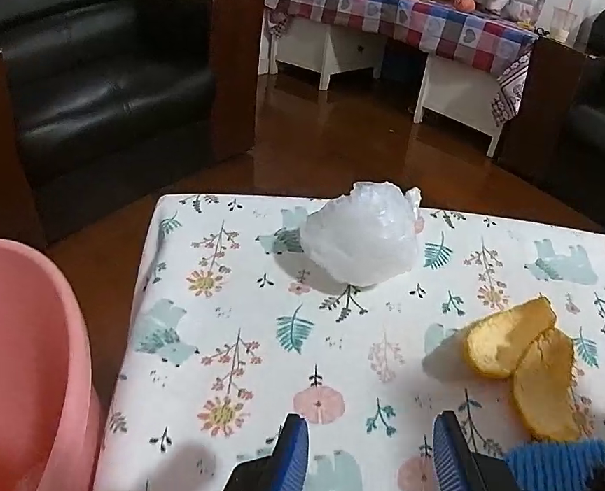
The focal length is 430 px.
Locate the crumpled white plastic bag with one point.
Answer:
[366, 238]

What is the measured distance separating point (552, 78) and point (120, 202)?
4.482 ft

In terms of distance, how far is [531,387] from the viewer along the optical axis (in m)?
0.184

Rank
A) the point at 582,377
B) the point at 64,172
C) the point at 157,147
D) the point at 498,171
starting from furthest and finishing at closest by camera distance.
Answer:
the point at 498,171
the point at 157,147
the point at 64,172
the point at 582,377

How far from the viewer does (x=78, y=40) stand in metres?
1.127

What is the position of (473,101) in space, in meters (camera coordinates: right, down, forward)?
(0.632, -0.584, 1.523)

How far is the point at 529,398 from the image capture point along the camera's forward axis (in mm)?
180

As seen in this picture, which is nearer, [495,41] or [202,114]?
[202,114]

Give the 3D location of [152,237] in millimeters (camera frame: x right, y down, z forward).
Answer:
(-97, -8, 267)

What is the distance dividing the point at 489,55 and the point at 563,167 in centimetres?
48.5

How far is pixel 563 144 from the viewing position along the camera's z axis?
123.2 cm

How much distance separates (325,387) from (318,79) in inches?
83.98

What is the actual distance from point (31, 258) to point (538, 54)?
1.487 meters

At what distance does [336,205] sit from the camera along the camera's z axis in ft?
0.743

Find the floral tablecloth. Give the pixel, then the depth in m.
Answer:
(251, 333), 0.216 m

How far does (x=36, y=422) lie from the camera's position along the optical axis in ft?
0.918

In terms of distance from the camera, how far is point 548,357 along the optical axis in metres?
0.189

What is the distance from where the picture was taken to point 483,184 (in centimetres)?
139.2

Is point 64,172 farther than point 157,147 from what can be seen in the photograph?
No
